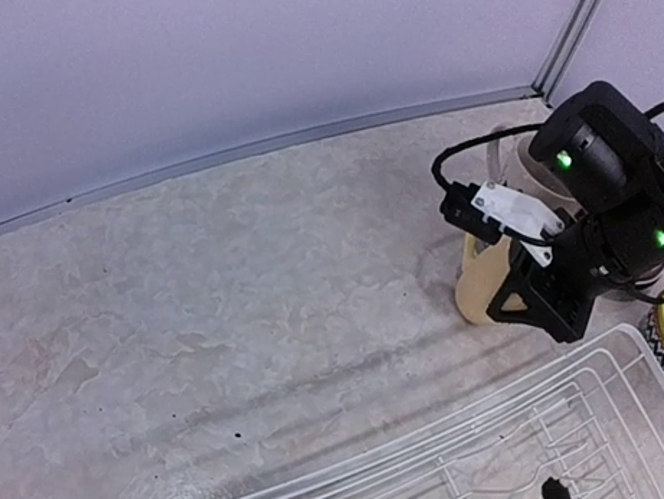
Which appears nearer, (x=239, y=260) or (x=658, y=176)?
(x=658, y=176)

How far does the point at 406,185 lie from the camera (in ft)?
2.01

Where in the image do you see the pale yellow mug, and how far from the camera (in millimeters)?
[474, 284], 458 millimeters

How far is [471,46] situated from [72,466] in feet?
2.36

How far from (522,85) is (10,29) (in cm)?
78.5

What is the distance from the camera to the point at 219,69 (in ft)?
1.72

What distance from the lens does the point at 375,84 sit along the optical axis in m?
0.66

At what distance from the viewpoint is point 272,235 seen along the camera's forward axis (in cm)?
53.2

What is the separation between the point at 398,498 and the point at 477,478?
0.08 meters

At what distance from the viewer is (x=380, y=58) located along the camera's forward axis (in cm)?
63.0

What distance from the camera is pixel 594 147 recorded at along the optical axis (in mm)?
278

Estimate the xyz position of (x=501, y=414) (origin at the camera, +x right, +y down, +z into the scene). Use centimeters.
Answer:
(16.4, 15.5, 45.0)

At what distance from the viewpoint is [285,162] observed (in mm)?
601

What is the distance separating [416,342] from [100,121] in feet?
1.31

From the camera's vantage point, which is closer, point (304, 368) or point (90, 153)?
point (304, 368)

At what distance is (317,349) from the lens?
1.518 ft

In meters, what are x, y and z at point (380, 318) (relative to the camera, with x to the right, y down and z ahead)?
(0.048, 0.066, 0.493)

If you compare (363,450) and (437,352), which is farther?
(437,352)
